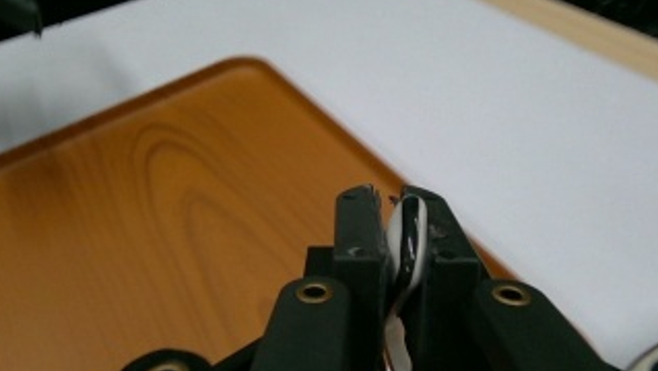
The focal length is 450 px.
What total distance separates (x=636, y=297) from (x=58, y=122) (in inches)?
17.68

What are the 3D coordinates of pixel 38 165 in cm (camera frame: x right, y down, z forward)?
(-22.9, -1.5, 35.8)

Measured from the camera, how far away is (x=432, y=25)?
0.446m

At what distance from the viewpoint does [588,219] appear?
274 millimetres

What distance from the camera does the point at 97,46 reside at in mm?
482

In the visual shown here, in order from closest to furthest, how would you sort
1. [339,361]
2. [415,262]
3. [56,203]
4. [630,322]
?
1. [339,361]
2. [415,262]
3. [630,322]
4. [56,203]

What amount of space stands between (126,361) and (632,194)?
32.1 cm

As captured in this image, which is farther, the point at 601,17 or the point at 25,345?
the point at 601,17

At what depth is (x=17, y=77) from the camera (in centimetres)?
45.3

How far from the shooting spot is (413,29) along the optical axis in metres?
0.444

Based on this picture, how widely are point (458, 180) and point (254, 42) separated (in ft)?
0.867

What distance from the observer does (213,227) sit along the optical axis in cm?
29.8

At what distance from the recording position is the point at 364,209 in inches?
3.64

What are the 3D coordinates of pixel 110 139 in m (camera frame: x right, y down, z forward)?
(-0.179, -0.038, 0.371)

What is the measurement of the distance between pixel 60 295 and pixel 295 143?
0.602 ft

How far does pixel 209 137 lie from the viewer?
1.183ft

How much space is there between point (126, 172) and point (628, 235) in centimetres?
34.5

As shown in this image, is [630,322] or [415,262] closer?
[415,262]

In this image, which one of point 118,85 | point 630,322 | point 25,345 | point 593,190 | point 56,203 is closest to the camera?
point 630,322

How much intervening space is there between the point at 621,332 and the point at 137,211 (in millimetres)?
304

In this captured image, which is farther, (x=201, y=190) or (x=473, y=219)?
(x=201, y=190)

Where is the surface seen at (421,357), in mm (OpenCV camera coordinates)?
(16, 30, 78)

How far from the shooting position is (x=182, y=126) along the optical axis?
372 mm
